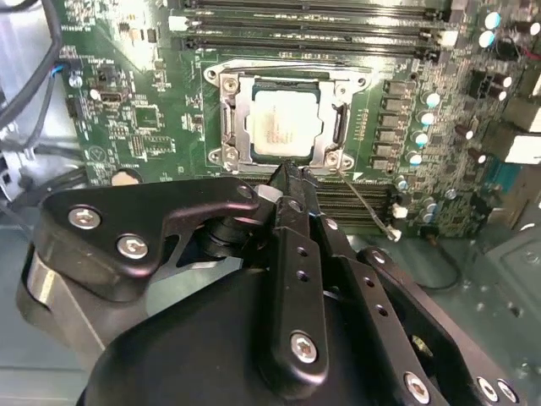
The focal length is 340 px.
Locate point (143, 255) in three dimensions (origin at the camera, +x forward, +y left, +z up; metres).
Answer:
(0.069, 0.026, -0.011)

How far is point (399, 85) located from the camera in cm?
20.4

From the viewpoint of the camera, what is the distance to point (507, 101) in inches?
8.40

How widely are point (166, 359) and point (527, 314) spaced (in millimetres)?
207

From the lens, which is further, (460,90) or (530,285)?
(460,90)

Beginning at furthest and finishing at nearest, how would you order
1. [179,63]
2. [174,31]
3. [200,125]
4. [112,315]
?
[200,125] → [179,63] → [174,31] → [112,315]

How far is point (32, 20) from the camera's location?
20.6cm

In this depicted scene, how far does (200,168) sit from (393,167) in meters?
0.138

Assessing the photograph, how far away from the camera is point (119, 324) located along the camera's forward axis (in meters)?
0.064

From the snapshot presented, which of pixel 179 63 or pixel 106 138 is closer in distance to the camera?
pixel 179 63

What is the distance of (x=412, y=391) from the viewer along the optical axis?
6.3 cm

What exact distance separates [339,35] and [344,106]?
4.2 cm

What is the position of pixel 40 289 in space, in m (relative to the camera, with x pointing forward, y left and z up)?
(0.071, 0.049, -0.019)

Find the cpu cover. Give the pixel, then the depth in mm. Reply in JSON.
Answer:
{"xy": [234, 117], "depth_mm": 217}

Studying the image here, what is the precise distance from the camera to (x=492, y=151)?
219 millimetres

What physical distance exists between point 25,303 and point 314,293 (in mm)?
66

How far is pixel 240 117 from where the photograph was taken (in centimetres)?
21.5

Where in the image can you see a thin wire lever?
[363,202]

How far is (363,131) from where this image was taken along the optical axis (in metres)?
0.226
